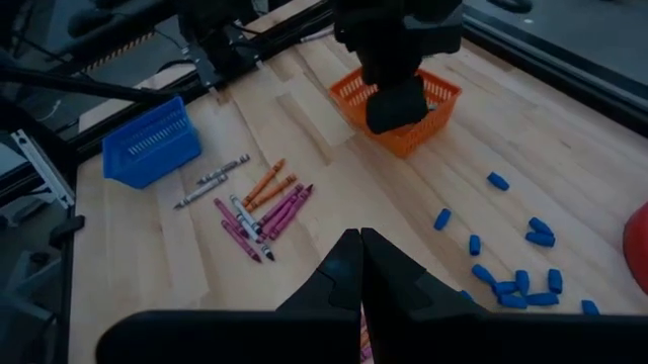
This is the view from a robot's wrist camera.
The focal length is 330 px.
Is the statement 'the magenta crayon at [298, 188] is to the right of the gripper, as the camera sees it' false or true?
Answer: false
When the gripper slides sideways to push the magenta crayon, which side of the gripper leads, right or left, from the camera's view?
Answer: left
